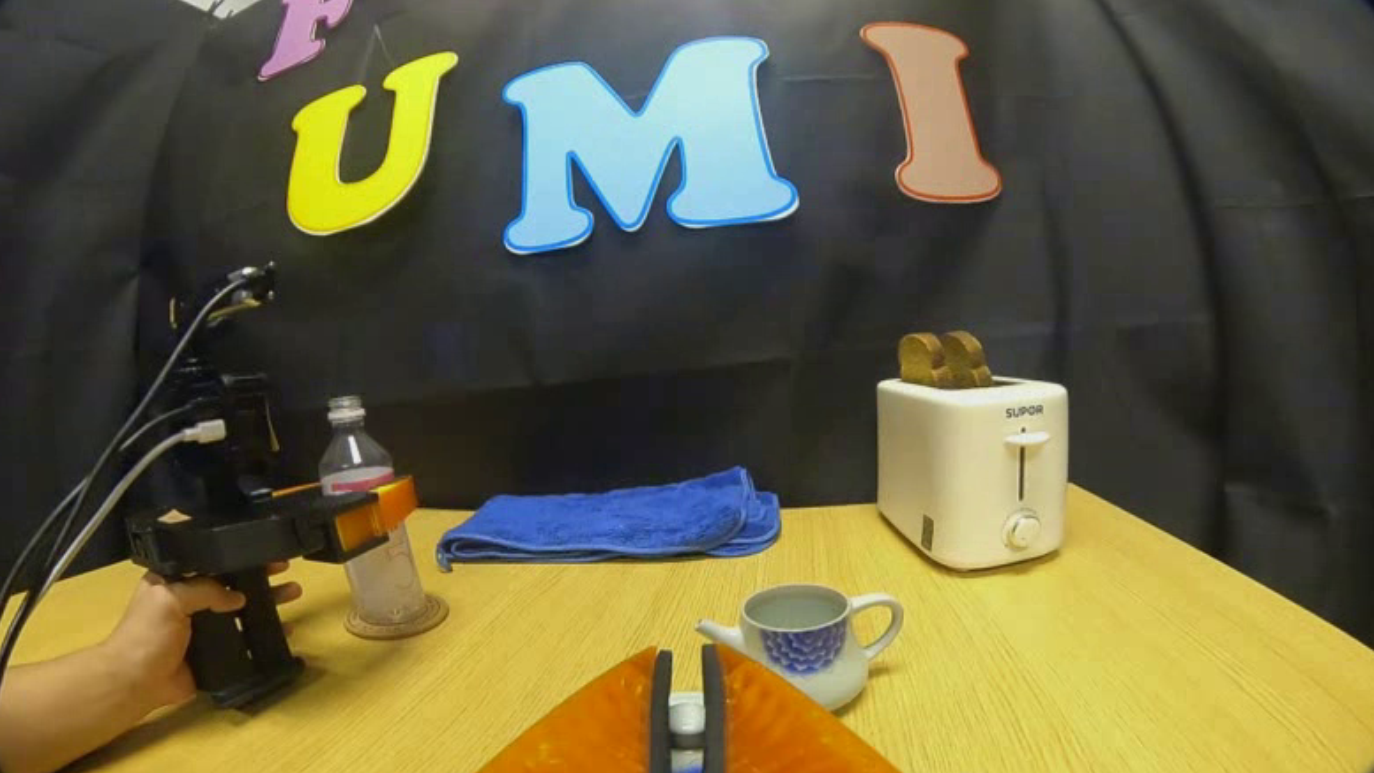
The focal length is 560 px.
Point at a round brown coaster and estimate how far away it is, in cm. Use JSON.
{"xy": [437, 607], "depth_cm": 41.5}
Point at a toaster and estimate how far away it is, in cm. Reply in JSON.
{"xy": [971, 443], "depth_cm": 38.5}
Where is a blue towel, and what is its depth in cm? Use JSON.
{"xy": [688, 519], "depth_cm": 56.3}
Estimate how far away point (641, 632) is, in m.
0.382
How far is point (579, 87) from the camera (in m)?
0.619
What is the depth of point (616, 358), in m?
0.647
